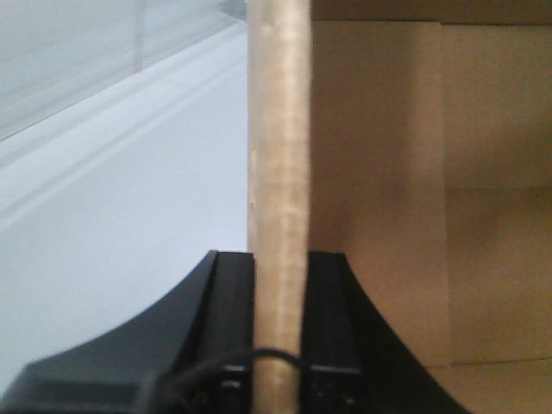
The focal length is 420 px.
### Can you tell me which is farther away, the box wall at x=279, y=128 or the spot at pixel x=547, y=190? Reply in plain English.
In this photo, of the box wall at x=279, y=128 and the spot at pixel x=547, y=190, the more distant one is the spot at pixel x=547, y=190.

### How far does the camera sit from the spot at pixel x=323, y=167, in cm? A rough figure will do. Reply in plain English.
The depth at the spot at pixel x=323, y=167 is 31 cm.

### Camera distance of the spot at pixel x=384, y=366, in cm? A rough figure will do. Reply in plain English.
The spot at pixel x=384, y=366 lies at roughly 7 cm from the camera.

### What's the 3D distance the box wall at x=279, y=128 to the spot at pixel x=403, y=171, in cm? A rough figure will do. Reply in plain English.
The real-world distance between the box wall at x=279, y=128 and the spot at pixel x=403, y=171 is approximately 25 cm.

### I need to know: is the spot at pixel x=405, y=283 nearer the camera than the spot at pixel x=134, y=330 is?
No.

